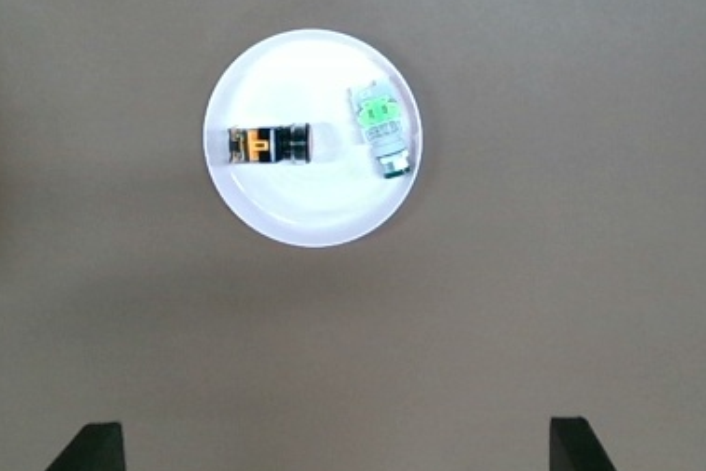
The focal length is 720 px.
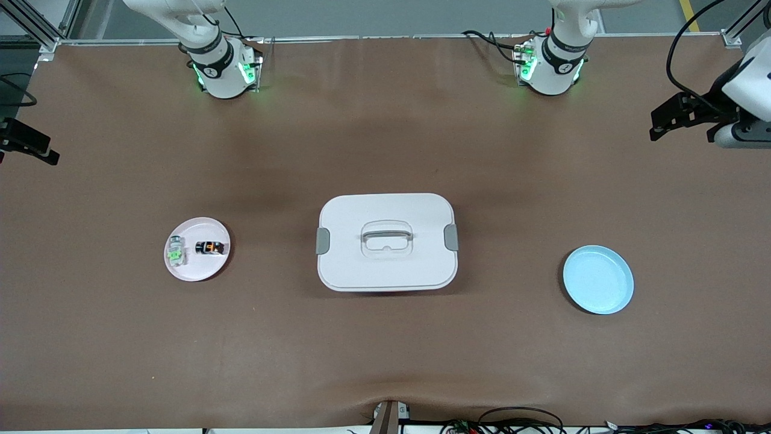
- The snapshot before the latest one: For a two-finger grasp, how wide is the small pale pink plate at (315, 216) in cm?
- About 18.6 centimetres across.
